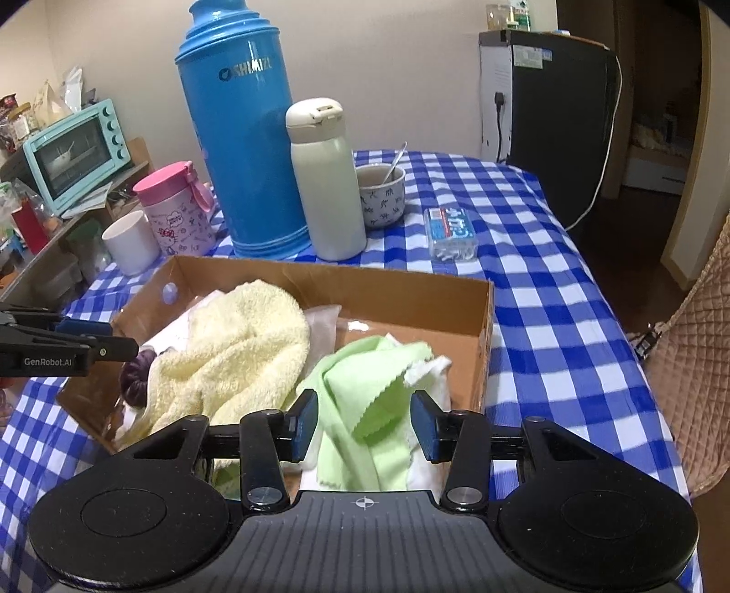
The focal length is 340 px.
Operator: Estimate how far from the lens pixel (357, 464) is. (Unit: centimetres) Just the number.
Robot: 18.8
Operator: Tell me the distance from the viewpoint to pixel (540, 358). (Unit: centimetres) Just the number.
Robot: 26.8
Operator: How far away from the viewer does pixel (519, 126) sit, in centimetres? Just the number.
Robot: 64.3
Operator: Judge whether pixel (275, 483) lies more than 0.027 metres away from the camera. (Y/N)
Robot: Y
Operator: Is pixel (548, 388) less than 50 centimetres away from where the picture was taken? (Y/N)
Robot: Y
